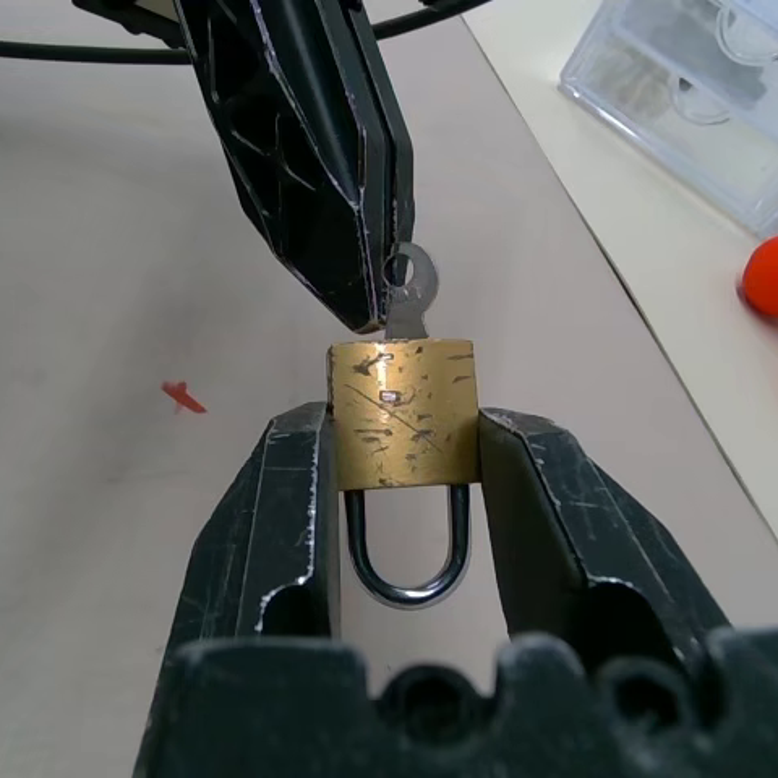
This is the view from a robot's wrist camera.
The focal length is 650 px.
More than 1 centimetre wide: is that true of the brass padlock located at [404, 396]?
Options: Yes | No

Yes

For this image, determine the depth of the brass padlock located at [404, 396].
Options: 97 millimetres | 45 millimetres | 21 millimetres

97 millimetres

